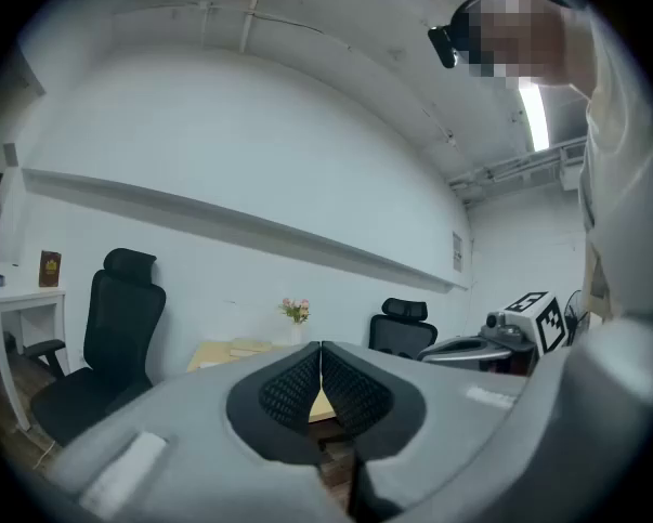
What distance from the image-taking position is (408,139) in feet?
5.933

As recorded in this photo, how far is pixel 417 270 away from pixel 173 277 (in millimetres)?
2014

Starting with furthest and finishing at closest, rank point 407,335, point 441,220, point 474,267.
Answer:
point 474,267 → point 441,220 → point 407,335

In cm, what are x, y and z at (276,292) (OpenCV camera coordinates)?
(-32.8, 20.7, 103.8)

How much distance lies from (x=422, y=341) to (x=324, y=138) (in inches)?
69.43

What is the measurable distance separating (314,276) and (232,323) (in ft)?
2.074

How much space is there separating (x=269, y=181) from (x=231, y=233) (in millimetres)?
399

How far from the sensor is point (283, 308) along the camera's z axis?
2.968 ft

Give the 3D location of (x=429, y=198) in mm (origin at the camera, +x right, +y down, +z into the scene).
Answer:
(1338, -820, 1850)

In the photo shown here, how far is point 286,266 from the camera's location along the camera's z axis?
1087 millimetres

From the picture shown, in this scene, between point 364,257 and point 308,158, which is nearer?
point 308,158

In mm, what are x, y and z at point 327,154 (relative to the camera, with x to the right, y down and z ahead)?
(9, -831, 1132)

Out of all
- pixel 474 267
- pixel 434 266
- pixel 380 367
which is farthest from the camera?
pixel 474 267

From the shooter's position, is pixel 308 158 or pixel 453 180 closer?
pixel 308 158

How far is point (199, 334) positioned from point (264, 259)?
0.622 metres

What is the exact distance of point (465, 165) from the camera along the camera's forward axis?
74.61 inches

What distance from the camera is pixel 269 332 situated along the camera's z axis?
98.4 cm

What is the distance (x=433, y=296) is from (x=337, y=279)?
1583 mm

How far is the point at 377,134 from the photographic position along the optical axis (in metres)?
1.488

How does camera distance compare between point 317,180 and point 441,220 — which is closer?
point 317,180

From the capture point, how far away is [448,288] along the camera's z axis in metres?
2.241

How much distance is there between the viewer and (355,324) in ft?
4.305

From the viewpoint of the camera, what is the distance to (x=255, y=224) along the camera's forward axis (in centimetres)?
100.6
